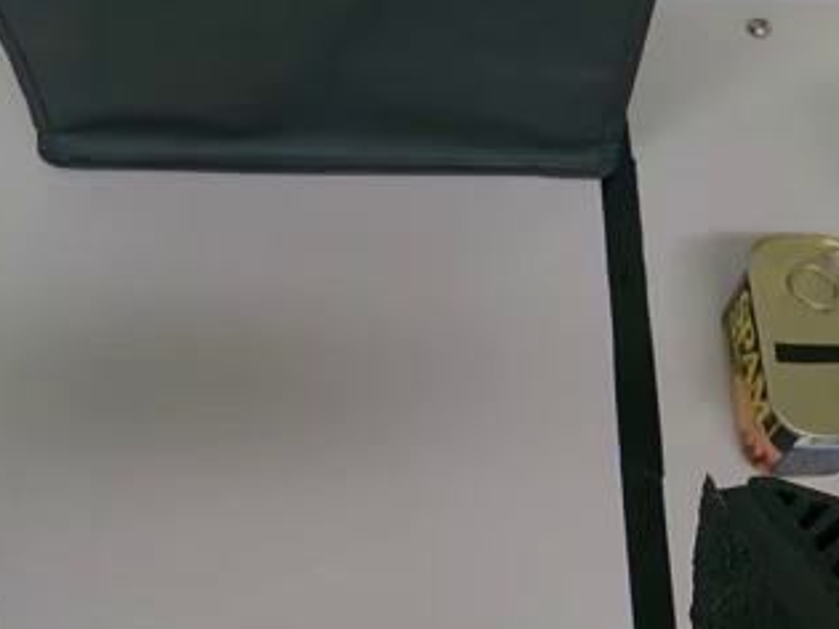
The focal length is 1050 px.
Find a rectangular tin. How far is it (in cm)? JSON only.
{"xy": [816, 385], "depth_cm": 43.9}
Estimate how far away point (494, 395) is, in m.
0.486
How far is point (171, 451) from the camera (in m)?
0.472
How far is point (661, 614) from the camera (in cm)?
44.4
